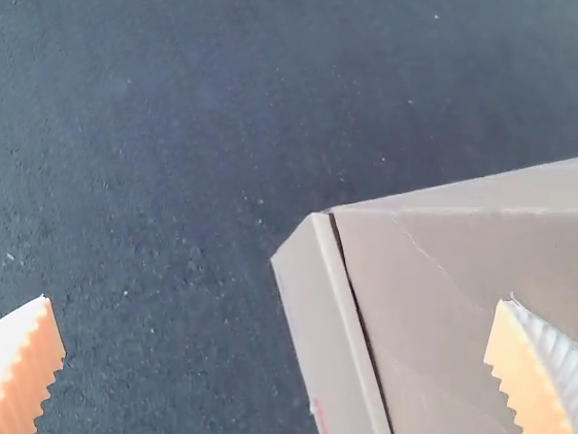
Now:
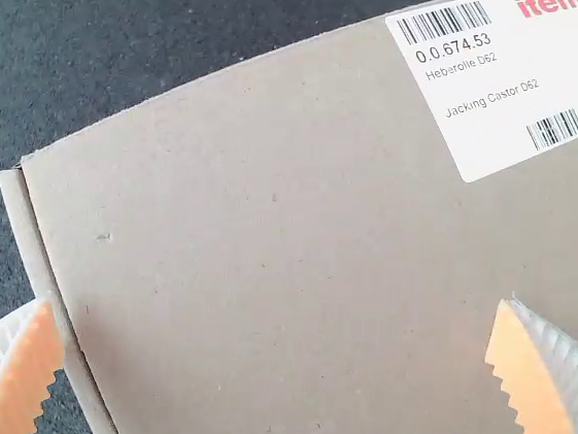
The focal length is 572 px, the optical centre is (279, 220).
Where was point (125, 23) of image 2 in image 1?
[297, 107]
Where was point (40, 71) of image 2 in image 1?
[224, 126]
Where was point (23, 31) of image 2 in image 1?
[207, 86]
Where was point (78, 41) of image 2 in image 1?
[258, 111]
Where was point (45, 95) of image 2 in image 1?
[229, 148]
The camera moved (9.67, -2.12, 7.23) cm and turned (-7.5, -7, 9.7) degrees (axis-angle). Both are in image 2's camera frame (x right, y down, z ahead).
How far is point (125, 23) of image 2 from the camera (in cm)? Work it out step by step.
Same point in image 1: (297, 107)
Lens distortion: too large to triangulate
Depth by eye ≈ 21.8 cm
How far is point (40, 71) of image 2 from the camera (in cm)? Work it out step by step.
Same point in image 1: (224, 126)
Lens distortion: too large to triangulate
Depth by eye ≈ 21.4 cm
